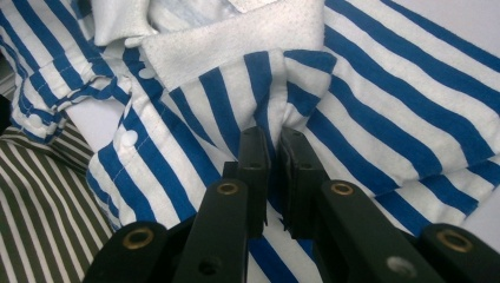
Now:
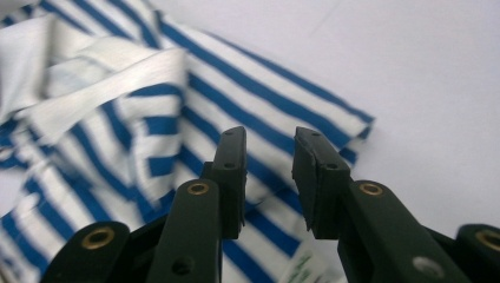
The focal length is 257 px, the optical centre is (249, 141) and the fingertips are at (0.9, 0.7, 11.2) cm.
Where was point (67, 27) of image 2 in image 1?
out of view
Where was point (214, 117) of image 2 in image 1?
[343, 75]
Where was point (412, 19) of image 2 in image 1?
out of view
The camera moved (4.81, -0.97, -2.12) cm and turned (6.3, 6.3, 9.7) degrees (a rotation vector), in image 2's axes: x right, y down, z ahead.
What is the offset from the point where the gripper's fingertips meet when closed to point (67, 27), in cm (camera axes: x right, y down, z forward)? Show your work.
Match in image 1: out of view, so can't triangulate
Depth by eye ≈ 18.5 cm
Right of the camera = (x − centre x) × depth ÷ focal length = (67 − 249) × 18.5 ÷ 257 = -13.1 cm
Down from the camera = (y − centre y) × depth ÷ focal length = (27 − 141) × 18.5 ÷ 257 = -8.2 cm
Offset = (right, down, depth) − fingertips = (-13.1, -8.2, 18.5) − (0.9, 0.7, 11.2) = (-14.0, -8.9, 7.3) cm
Between the fingers? no
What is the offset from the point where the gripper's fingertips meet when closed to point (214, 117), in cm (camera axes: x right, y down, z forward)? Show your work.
Match in image 1: (343, 75)
Lens distortion: small
Without the rotation = (343, 75) rotated by (-6.3, -6.3, -9.7) degrees = (301, 94)
Shift in x = 301 − 214 = 87 px
Pixels from centre = 301 − 249 = 52 px
Depth = (focal length × move right − pixels from centre × move ahead) ÷ shift = (257 × 4.81 − 52 × (-2.12)) ÷ 87 = (1236.17 − (-110.24)) ÷ 87 = 1346.41 ÷ 87 = 15.5 cm
Right of the camera = (x − centre x) × depth ÷ focal length = (214 − 249) × 15.5 ÷ 257 = -2.1 cm
Down from the camera = (y − centre y) × depth ÷ focal length = (117 − 141) × 15.5 ÷ 257 = -1.4 cm
Offset = (right, down, depth) − fingertips = (-2.1, -1.4, 15.5) − (0.9, 0.7, 11.2) = (-3.0, -2.1, 4.3) cm
Between the fingers? no
